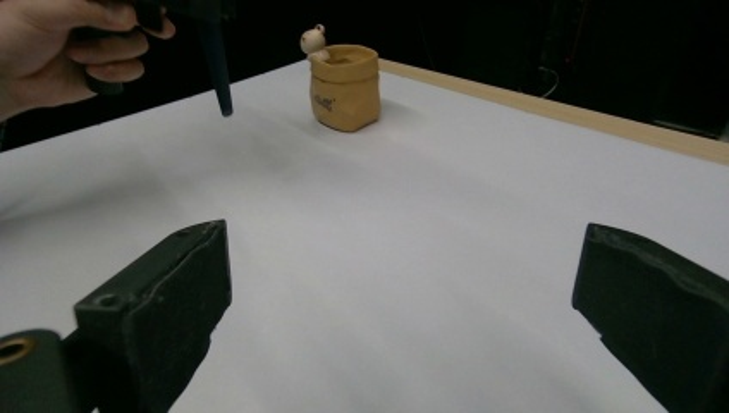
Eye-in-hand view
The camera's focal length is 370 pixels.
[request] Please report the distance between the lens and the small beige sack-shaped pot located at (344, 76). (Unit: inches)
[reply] 15.3 in
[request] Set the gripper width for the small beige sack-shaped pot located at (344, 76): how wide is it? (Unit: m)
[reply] 0.076 m
